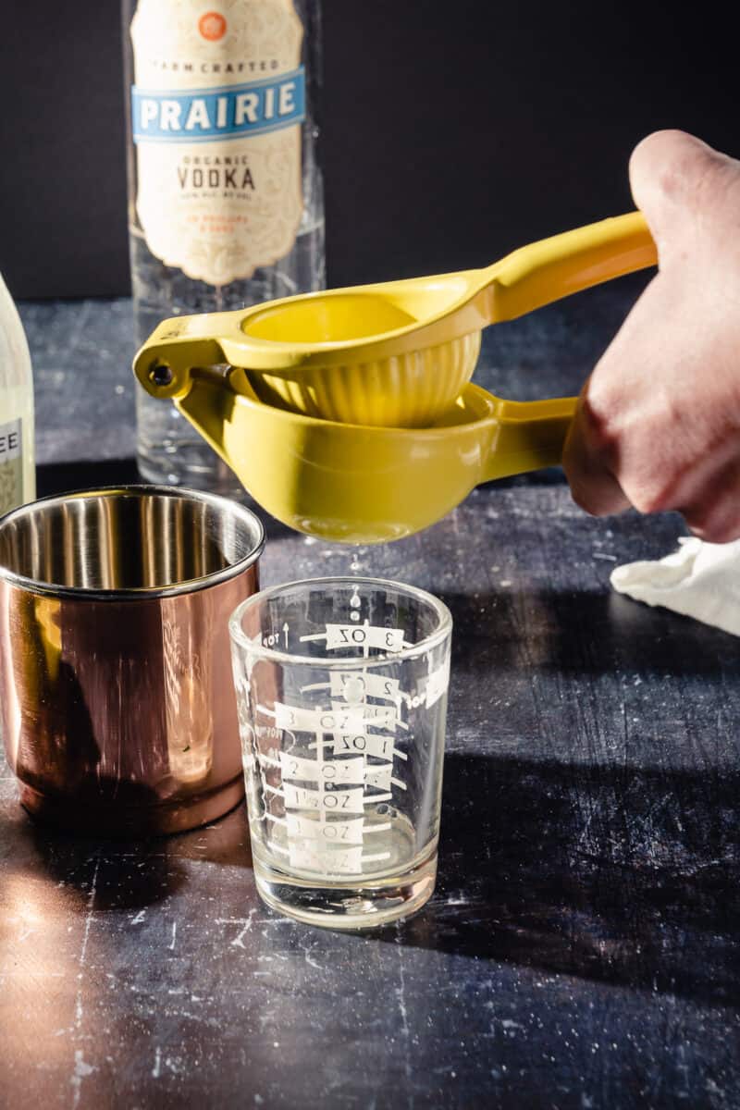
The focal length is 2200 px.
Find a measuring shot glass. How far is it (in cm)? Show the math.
Position in the image: (343, 744)
Endpoints: (339, 577), (346, 927)
Span in pixels = sqrt((346 - 339)**2 + (927 - 577)**2) = 350 px
Actual span ~ 9.3 cm
Depth = focal length * actual span / span in pixels = 2200 * 9.3 / 350 = 58.5 cm
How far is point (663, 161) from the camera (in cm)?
61.9
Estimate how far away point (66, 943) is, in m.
0.580
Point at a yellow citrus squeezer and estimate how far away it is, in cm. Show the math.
Position in the image: (378, 385)
Endpoints: (210, 438), (654, 261)
Span in pixels = sqrt((654 - 210)**2 + (438 - 261)**2) = 478 px
Actual span ~ 13.5 cm
Depth = focal length * actual span / span in pixels = 2200 * 13.5 / 478 = 62.1 cm
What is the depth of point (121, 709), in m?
0.602
